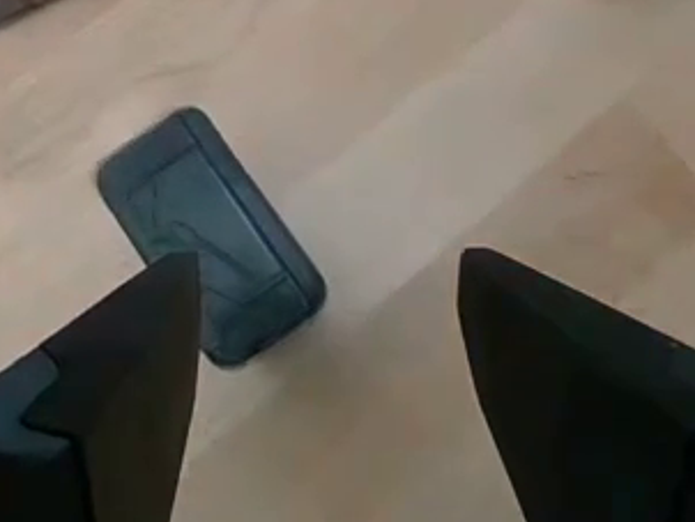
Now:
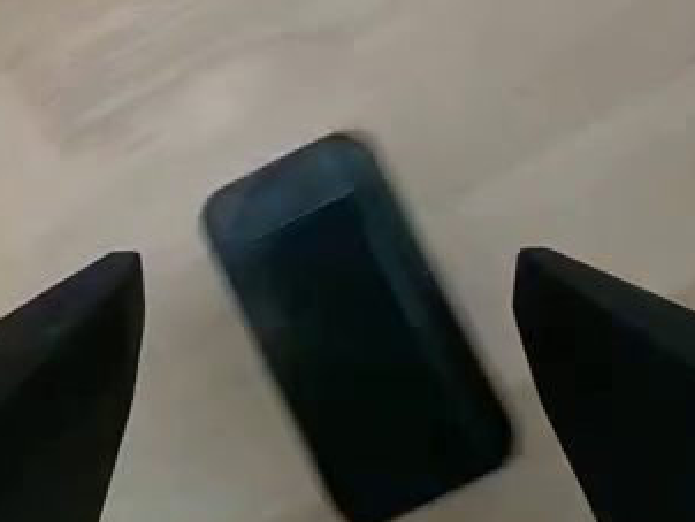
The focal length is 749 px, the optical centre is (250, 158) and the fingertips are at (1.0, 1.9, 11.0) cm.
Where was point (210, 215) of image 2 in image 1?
[101, 174]
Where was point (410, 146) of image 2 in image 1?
[276, 135]
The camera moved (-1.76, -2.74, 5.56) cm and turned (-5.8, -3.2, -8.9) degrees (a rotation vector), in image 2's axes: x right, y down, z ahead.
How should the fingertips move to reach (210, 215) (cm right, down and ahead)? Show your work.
Match in image 1: (101, 174)
Lens distortion: small
With the camera's turn undone = (101, 174) rotated by (5.8, 3.2, 8.9) degrees = (149, 79)
Parallax in y = 79 − 215 = -136 px
Pixels from centre = 79 − 158 = -79 px
Depth = (focal length × move down − pixels from centre × move ahead) / parallax = (749 × (-2.74) − (-79) × 5.56) / (-136) = (-2052.26 − (-439.24)) / (-136) = -1613.02 / (-136) = 11.9 cm
Right of the camera = (x − centre x) × depth / focal length = (210 − 250) × 11.9 / 749 = -0.6 cm
Down from the camera = (y − centre y) × depth / focal length = (215 − 158) × 11.9 / 749 = 0.9 cm
Offset = (right, down, depth) − fingertips = (-0.6, 0.9, 11.9) − (1.0, 1.9, 11.0) = (-1.6, -1.0, 0.9) cm
Would the fingertips close on that exact spot? maybe
